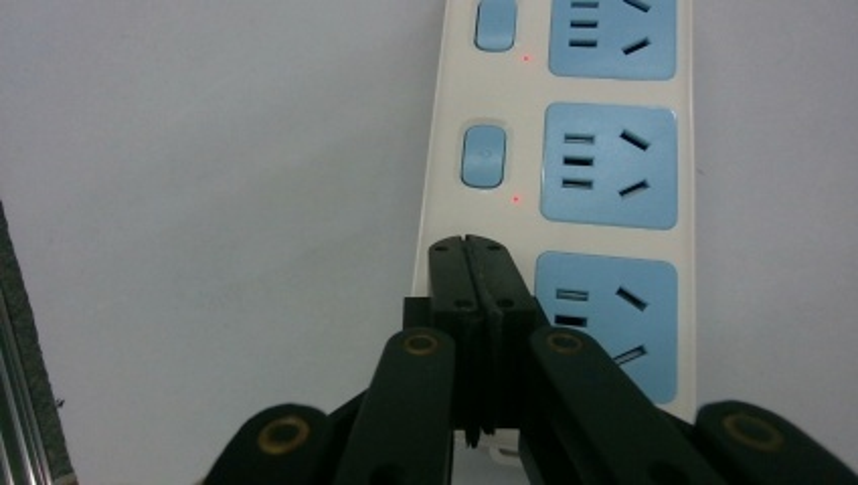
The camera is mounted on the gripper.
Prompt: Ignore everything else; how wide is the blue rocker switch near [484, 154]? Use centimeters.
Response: About 1.1 cm

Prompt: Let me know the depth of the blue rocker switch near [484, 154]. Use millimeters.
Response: About 121 mm

